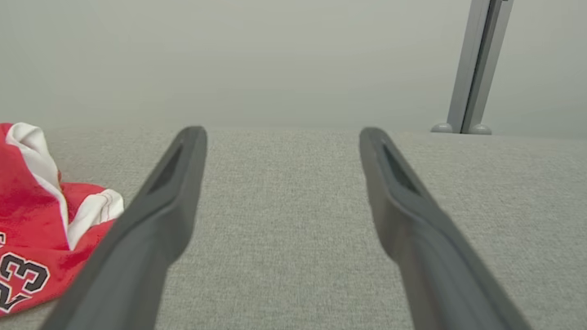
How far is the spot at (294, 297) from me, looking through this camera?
9.9 inches.
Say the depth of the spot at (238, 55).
27.6 inches.
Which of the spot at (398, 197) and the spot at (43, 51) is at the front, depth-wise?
The spot at (398, 197).
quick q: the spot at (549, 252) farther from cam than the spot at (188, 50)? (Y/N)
N.
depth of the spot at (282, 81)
28.3 inches.
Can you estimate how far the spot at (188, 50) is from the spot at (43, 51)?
11.1 inches.
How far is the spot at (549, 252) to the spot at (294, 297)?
7.1 inches.
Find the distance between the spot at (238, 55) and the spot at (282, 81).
3.6 inches.
